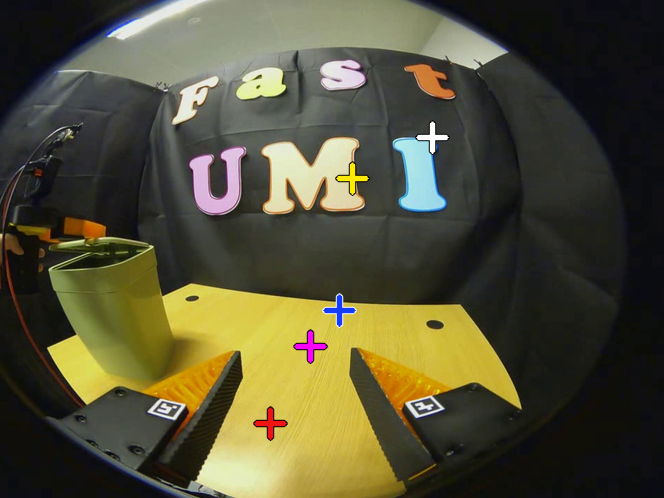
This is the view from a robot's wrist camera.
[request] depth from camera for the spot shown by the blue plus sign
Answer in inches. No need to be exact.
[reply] 26
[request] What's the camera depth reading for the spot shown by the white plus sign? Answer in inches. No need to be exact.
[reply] 26
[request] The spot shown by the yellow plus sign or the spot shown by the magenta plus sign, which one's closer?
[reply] spot shown by the magenta plus sign
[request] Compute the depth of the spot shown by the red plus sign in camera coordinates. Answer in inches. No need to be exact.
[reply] 9
